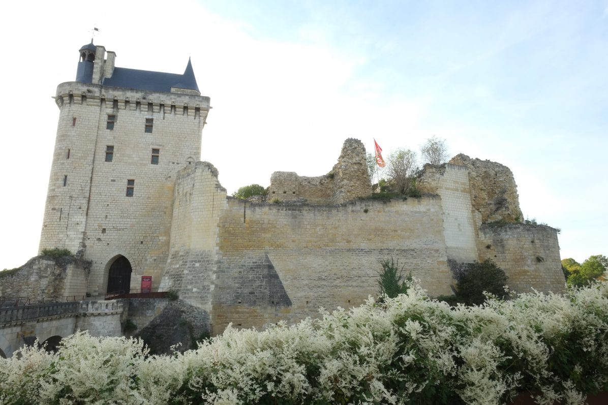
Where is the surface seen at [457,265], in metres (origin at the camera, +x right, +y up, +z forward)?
(6.69, -2.72, 16.61)

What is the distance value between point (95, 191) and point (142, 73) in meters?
7.57

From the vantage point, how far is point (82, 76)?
20.3m

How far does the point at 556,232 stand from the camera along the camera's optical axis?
17594 mm

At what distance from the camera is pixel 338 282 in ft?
49.4

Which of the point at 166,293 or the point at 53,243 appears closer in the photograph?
the point at 166,293

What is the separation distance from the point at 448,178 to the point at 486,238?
3.24 metres

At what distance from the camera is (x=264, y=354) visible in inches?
205

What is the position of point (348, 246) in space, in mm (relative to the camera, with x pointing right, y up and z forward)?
(1843, -1812, 15648)

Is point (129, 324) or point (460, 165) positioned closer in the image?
point (129, 324)

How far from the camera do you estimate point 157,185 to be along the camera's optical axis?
1923 cm

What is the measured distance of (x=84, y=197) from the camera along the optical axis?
18.4 meters

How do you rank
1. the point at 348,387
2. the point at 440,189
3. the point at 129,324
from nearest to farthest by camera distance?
1. the point at 348,387
2. the point at 129,324
3. the point at 440,189

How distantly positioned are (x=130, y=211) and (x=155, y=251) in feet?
7.85

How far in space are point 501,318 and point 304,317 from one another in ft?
30.6

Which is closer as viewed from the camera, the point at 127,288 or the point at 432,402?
the point at 432,402

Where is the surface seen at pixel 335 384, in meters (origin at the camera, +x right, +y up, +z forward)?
(0.42, -2.45, 5.12)

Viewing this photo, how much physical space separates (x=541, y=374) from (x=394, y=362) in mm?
2135

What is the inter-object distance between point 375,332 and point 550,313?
282cm

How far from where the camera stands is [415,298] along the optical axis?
18.9ft

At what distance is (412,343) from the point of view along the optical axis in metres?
5.31

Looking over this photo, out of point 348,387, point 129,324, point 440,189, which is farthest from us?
point 440,189

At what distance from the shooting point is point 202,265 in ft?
48.1
